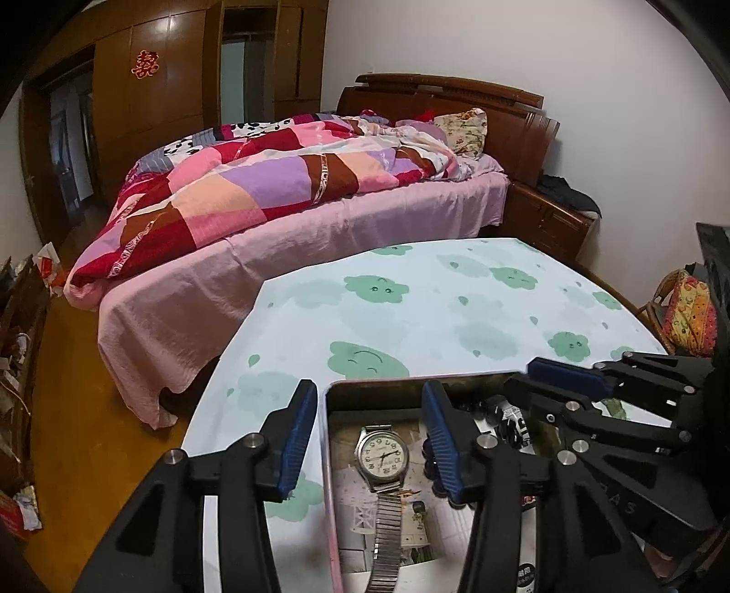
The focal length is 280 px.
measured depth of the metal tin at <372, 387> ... 6.9 inches
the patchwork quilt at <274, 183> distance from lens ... 27.6 inches
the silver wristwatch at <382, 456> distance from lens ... 6.4 inches
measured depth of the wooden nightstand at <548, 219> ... 49.3 inches
